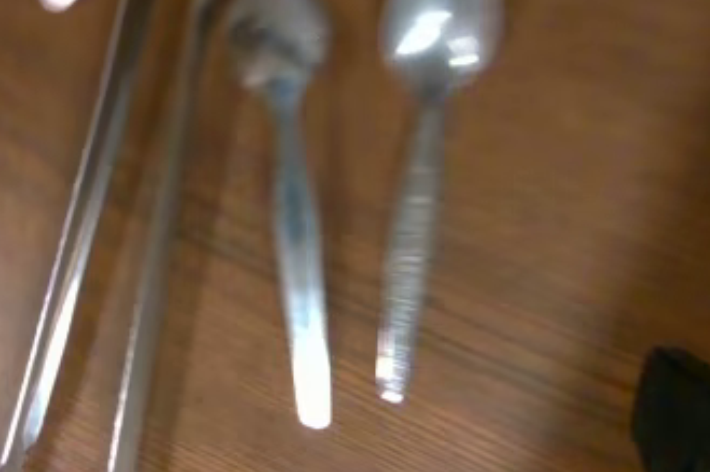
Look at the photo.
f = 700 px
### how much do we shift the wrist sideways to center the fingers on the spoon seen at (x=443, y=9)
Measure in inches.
1.3 right

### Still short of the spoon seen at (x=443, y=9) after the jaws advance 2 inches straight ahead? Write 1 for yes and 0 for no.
1

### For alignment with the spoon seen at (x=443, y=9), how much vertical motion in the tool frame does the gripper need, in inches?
1.0 up

